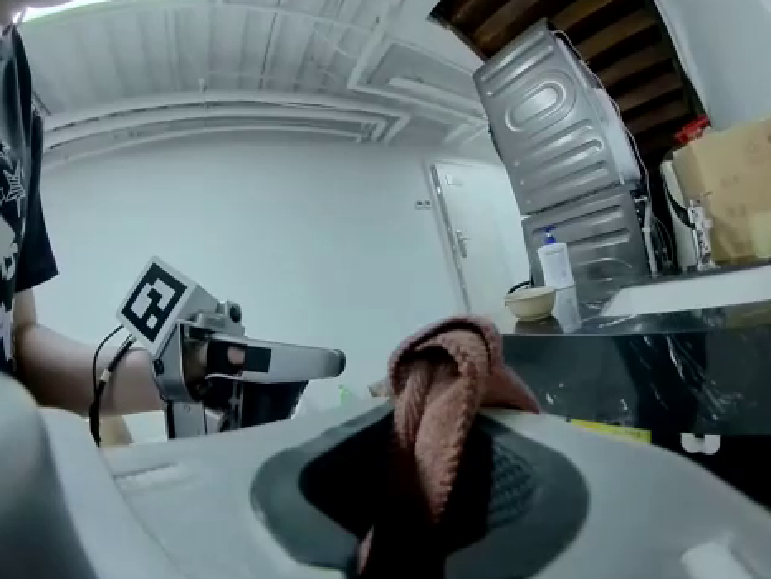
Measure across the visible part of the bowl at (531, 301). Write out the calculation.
Physical size: about 9.8 cm
Edges: (505, 303), (555, 303)
Size in the image = 555 - 505 = 50 px
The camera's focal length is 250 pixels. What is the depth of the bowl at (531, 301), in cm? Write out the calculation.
Distance = focal length * physical size / size in the image = 250 * 9.8 / 50 = 49.0 cm
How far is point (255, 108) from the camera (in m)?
1.574
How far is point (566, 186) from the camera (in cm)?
93.1
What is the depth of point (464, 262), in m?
2.890
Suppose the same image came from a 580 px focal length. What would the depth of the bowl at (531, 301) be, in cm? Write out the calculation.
Distance = focal length * physical size / size in the image = 580 * 9.8 / 50 = 113.7 cm
